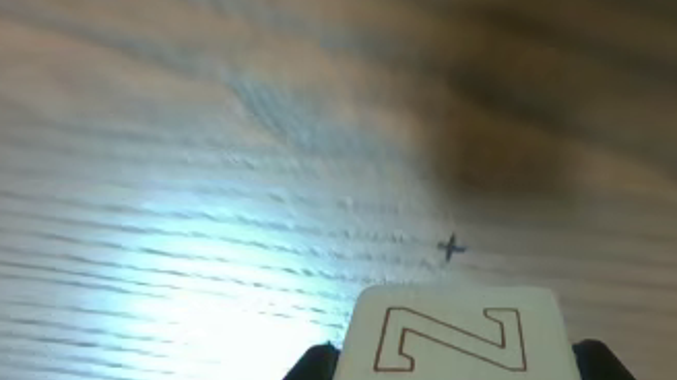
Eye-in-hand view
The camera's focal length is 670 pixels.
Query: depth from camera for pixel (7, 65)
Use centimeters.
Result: 15.0 cm
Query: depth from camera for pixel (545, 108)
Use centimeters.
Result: 13.7 cm
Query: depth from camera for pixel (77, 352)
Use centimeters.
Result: 16.4 cm
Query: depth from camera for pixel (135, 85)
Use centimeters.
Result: 14.7 cm
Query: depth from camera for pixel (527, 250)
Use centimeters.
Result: 14.5 cm
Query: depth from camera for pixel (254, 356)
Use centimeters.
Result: 15.9 cm
